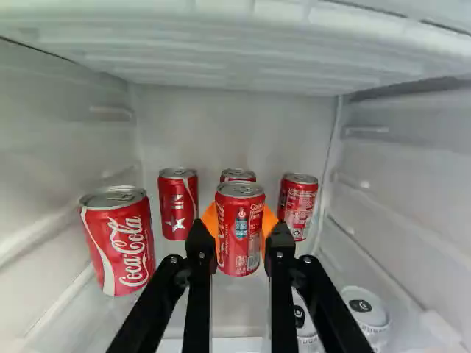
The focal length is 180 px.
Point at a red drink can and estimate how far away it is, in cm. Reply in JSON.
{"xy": [177, 183], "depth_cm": 23.8}
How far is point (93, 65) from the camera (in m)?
0.180
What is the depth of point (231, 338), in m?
0.313
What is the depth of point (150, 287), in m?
0.103
